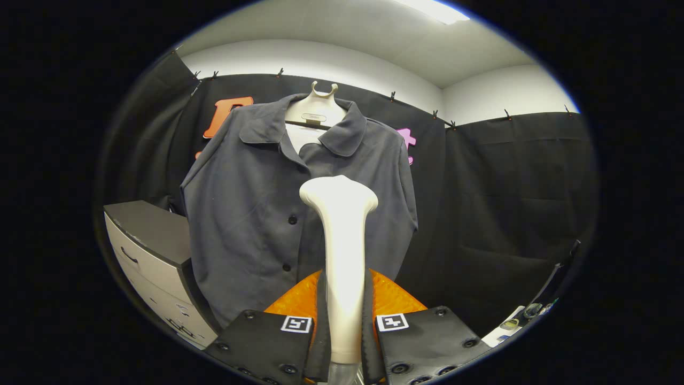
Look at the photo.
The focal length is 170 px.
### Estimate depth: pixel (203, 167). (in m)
0.231m

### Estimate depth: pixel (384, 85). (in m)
1.230m

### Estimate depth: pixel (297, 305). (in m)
0.082m

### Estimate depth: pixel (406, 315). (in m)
0.064m

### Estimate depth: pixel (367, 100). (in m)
0.952m

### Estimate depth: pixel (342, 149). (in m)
0.303m

